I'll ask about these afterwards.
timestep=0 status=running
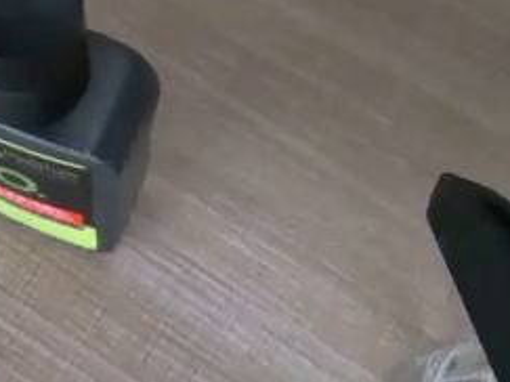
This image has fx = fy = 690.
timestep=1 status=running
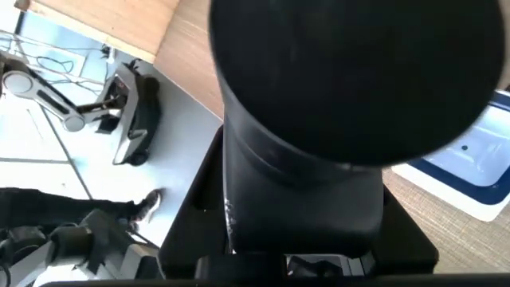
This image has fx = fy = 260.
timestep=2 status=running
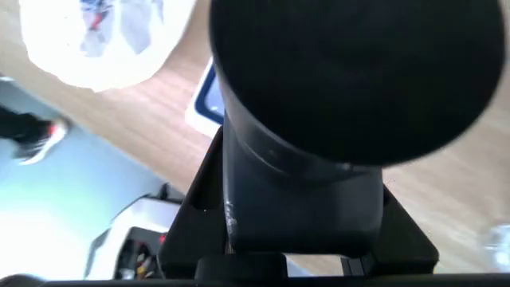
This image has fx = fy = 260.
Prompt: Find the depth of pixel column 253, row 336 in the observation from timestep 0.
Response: 27.0 cm

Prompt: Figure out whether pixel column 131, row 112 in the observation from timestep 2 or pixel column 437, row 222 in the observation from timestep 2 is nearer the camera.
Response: pixel column 437, row 222 in the observation from timestep 2

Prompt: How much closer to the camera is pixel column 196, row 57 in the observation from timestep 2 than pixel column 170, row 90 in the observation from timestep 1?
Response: 125.3 cm

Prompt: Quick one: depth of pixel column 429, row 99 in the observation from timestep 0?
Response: 32.0 cm

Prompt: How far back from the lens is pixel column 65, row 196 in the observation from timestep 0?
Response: 20.4 cm

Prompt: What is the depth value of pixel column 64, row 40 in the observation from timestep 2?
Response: 36.0 cm

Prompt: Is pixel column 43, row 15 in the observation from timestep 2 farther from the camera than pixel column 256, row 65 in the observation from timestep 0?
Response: yes

